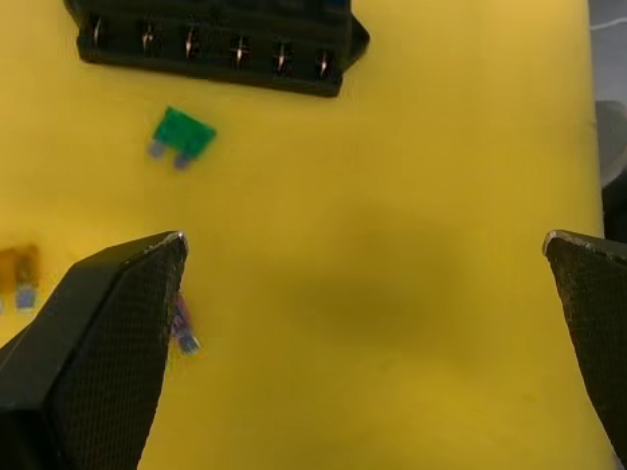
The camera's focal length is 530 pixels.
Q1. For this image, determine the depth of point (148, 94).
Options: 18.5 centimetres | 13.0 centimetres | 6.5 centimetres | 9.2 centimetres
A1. 18.5 centimetres

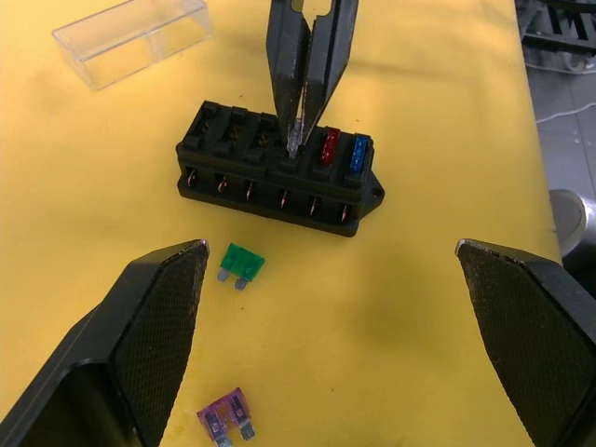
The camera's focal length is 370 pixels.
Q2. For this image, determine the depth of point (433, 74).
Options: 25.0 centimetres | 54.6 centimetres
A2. 25.0 centimetres

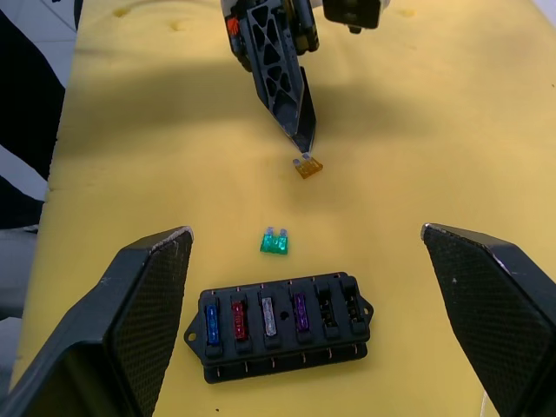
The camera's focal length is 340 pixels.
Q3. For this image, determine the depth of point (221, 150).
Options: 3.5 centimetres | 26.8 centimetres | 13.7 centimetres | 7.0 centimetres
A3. 26.8 centimetres

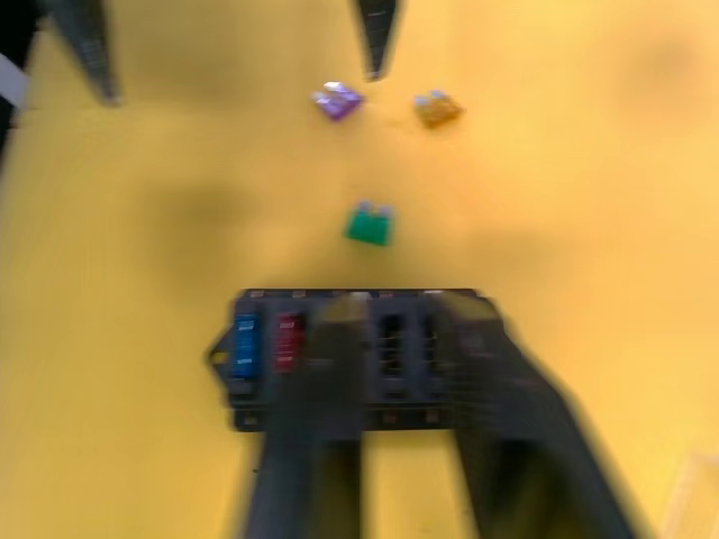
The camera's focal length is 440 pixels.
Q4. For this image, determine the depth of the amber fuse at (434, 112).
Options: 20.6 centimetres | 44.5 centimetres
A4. 20.6 centimetres

